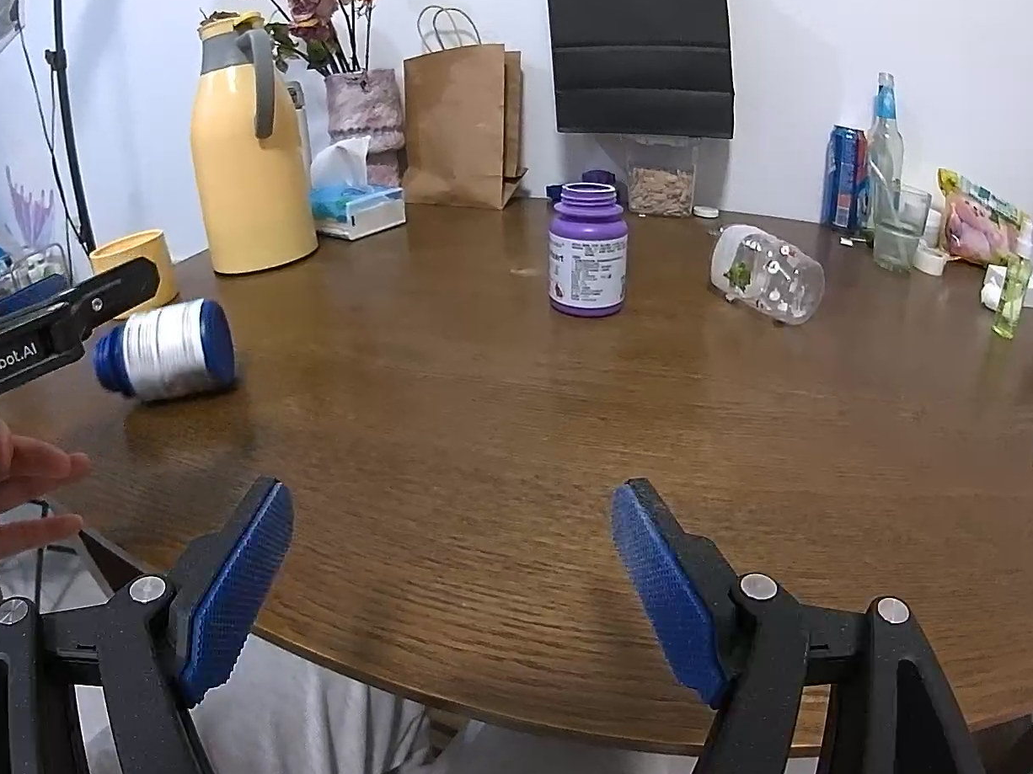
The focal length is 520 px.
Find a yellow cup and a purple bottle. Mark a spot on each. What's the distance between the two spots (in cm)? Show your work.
Yellow cup: at (144, 244), depth ~ 48.6 cm
Purple bottle: at (588, 233), depth ~ 37.8 cm
Difference across the image ~ 44.0 cm
Depth difference = 48.6 - 37.8 = 10.8 cm
Distance = sqrt(difference across the image**2 + depth difference**2) = sqrt(44.0**2 + 10.8**2) = 45.3 cm
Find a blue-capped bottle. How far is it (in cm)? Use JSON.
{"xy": [879, 150], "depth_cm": 55.8}
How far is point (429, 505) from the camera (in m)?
0.237
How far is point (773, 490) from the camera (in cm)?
21.6
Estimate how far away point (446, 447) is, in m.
0.277
